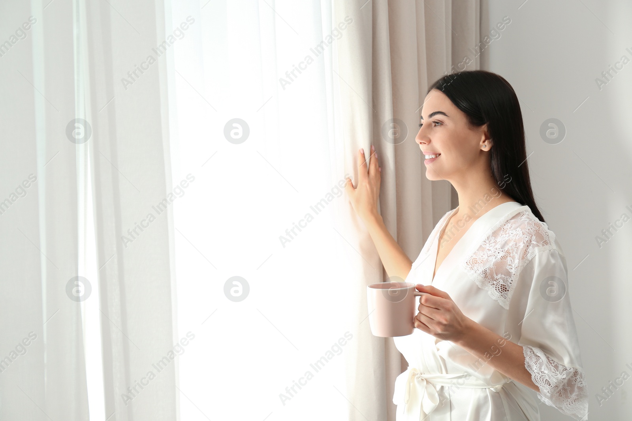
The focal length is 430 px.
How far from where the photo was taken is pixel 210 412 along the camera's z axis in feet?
3.37

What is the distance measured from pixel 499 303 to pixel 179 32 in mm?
947

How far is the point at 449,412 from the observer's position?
102 centimetres

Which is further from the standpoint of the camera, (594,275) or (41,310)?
(594,275)

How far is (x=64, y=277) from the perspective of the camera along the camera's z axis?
0.81 m

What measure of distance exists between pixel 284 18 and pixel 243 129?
358mm

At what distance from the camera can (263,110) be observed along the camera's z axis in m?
1.12

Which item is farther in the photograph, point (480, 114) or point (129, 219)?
point (480, 114)

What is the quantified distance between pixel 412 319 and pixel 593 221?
1.03 m

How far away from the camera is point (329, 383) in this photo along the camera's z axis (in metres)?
1.26

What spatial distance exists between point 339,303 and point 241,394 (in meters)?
0.37

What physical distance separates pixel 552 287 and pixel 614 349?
0.84 m

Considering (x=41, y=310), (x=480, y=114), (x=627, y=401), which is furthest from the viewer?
(x=627, y=401)

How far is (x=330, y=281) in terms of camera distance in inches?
50.0

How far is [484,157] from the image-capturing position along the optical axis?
1141 millimetres

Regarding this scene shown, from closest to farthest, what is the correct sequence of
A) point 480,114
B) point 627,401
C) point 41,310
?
1. point 41,310
2. point 480,114
3. point 627,401

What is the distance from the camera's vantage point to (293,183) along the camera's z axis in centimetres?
119

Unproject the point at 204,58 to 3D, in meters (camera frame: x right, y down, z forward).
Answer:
(-0.27, -0.36, 1.05)

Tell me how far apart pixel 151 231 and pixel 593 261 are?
1.47 meters

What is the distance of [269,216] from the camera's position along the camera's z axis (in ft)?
3.75

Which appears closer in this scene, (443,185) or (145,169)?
(145,169)

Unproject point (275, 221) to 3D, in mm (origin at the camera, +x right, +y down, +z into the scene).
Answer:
(-108, 30, 1152)

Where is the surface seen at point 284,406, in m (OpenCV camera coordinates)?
(-0.08, 0.52, 1.15)
